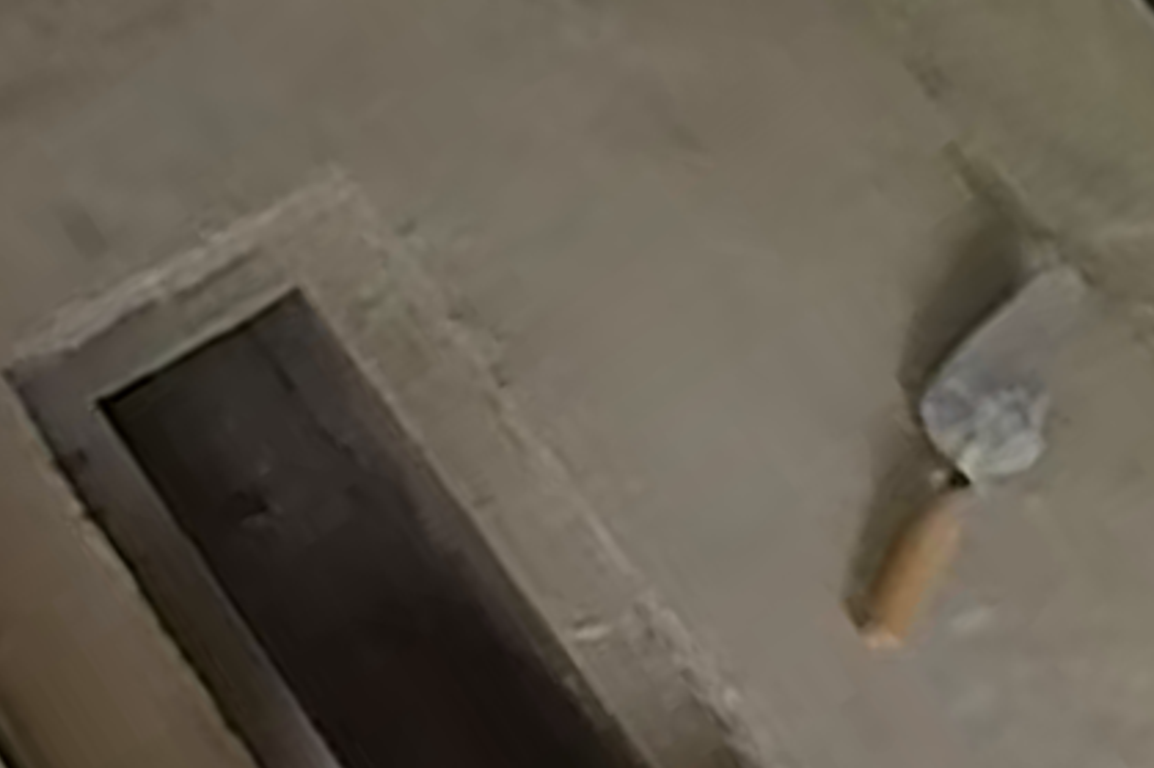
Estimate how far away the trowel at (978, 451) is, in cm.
153.0
